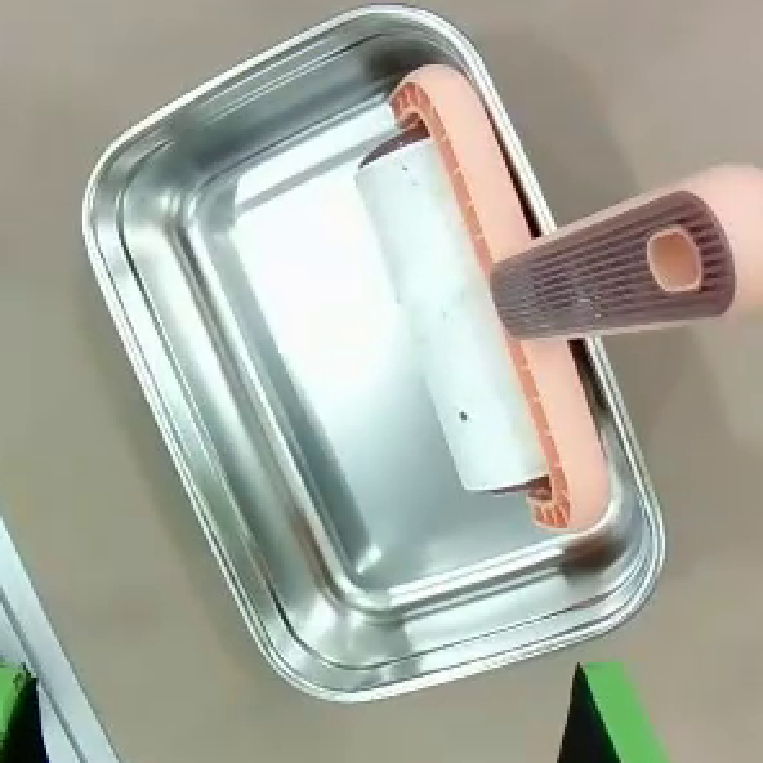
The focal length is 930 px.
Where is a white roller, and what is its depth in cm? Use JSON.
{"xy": [436, 279], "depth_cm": 25.2}
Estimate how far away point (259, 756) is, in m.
0.356
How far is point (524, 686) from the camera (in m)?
0.318
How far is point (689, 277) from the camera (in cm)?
13.7
